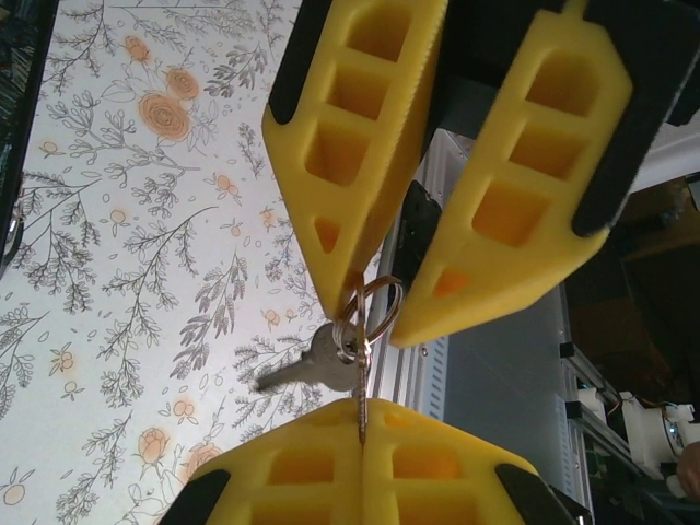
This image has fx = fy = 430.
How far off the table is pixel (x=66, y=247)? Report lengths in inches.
0.0 inches

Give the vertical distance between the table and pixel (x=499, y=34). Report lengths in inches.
10.0 inches

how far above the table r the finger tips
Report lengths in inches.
8.2 inches

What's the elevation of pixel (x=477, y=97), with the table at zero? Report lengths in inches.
9.5 inches

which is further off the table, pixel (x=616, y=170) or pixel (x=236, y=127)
pixel (x=616, y=170)

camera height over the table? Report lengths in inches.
10.9 inches

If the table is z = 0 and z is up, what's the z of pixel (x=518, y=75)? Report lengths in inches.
10.3 inches

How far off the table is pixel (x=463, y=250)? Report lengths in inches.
9.7 inches

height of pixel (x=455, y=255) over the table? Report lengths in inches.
9.6 inches

